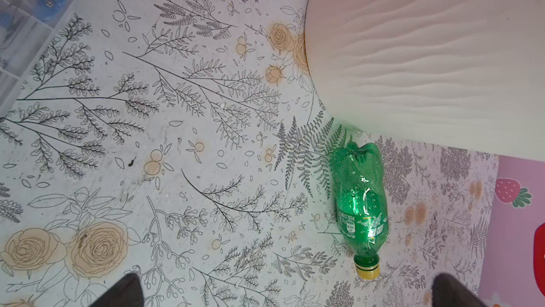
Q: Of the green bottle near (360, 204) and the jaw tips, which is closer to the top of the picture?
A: The green bottle near (360, 204).
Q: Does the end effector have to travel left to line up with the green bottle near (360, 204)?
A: No.
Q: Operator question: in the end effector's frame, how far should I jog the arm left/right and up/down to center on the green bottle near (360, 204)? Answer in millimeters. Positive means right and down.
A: 85, 149
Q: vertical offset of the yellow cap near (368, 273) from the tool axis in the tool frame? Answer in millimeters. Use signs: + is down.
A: 245
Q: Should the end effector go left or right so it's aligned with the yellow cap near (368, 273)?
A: right
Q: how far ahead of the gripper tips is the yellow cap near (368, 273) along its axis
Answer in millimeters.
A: 194
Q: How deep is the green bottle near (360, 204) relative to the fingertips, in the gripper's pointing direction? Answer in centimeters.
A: 20.6
